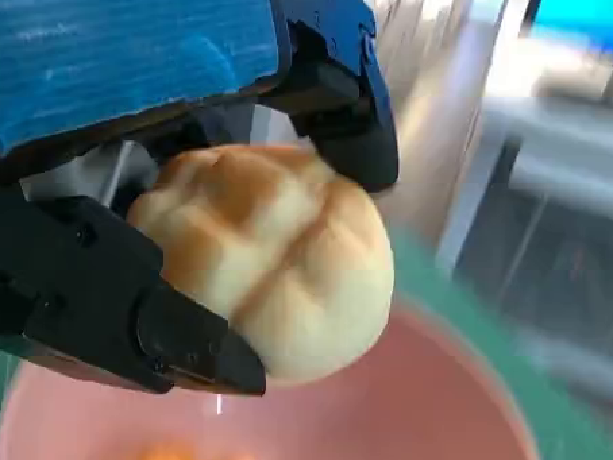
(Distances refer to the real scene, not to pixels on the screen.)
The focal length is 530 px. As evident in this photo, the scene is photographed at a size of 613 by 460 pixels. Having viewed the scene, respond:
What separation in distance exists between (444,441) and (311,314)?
15.4cm

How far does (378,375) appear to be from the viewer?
265 mm

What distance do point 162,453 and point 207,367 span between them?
136mm

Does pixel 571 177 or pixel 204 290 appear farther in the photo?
pixel 571 177

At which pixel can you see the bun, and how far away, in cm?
(273,255), 11.4 cm

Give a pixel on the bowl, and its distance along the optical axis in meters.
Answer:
(455, 441), 0.229 meters

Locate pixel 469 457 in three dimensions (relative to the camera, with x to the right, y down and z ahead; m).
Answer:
(0.068, 0.095, 0.221)

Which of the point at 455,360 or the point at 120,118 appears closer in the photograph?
the point at 120,118

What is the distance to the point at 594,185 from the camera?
3.181ft

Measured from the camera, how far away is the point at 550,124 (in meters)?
0.941

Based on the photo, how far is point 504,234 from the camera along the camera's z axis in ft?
3.594

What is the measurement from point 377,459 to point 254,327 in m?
0.172

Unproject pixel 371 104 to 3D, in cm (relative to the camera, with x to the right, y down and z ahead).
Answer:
(1.6, -3.0, 12.8)

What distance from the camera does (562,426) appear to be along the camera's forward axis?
0.351 meters

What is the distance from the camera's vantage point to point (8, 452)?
153mm

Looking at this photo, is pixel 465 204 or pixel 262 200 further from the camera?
pixel 465 204

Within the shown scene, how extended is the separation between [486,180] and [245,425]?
89.1 cm

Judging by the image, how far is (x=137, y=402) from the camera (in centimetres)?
23.1

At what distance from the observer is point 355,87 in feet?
0.407
